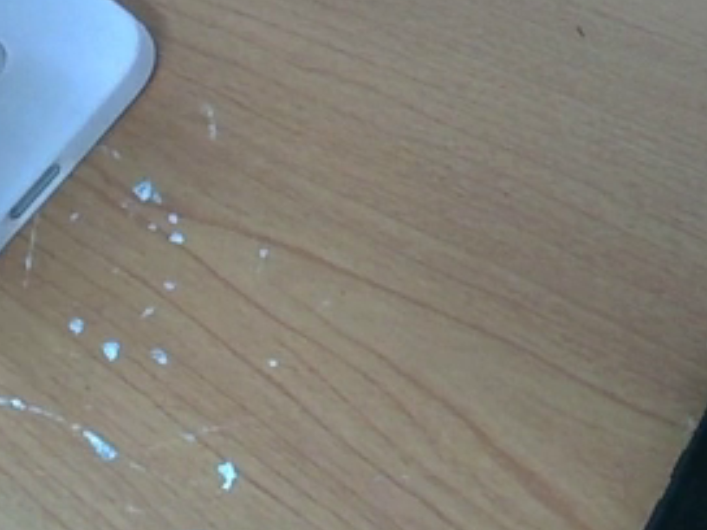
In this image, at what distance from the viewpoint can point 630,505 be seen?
22.4 cm

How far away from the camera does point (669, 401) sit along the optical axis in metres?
0.229

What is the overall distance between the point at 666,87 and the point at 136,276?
138 mm

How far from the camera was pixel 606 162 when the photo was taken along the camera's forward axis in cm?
24.8

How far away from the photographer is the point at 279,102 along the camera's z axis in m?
0.269

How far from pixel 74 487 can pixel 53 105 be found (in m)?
0.102

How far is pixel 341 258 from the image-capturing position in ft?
0.830

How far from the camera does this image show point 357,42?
27.0 cm

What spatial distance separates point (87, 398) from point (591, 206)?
0.132m

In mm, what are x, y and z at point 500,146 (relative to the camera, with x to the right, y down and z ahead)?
(35, -29, 254)

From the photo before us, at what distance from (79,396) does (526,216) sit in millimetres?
120

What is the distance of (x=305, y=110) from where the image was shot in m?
0.267

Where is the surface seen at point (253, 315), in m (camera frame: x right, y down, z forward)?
(-0.025, 0.013, 0.253)

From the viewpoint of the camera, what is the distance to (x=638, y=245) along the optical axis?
0.241m

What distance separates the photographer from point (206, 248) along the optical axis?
260 millimetres

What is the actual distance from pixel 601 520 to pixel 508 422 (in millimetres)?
29

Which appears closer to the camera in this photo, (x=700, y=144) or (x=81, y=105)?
(x=700, y=144)

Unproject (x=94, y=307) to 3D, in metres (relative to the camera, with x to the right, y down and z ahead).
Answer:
(-0.068, 0.011, 0.261)
